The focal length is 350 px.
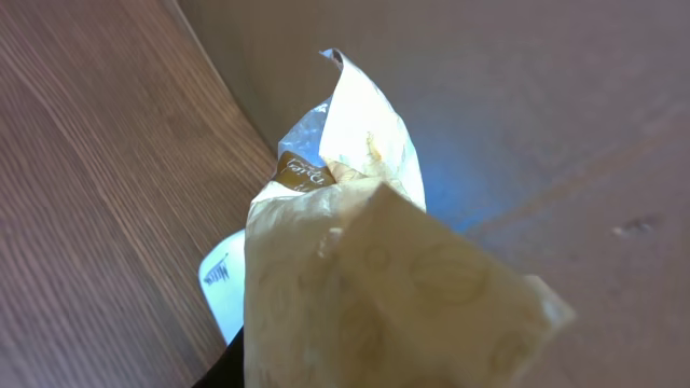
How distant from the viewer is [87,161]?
0.971ft

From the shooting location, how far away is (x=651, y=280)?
0.590 feet

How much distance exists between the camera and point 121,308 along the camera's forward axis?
253 mm

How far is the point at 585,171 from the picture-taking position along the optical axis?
186mm

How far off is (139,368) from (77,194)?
146 millimetres

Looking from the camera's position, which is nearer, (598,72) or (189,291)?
(598,72)

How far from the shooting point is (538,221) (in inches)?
8.41

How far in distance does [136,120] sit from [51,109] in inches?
2.59

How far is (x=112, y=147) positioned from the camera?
31.1cm

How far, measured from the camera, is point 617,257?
0.618ft

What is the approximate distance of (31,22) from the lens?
13.53 inches

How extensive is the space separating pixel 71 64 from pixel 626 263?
0.472m

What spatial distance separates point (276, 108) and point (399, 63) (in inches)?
6.91

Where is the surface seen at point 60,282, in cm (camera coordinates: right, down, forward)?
(-19.9, 6.4, 24.5)

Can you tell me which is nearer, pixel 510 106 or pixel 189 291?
pixel 510 106

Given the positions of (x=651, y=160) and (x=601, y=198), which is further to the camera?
(x=601, y=198)

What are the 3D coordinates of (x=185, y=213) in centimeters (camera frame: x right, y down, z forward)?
(-13.7, 1.9, 30.7)
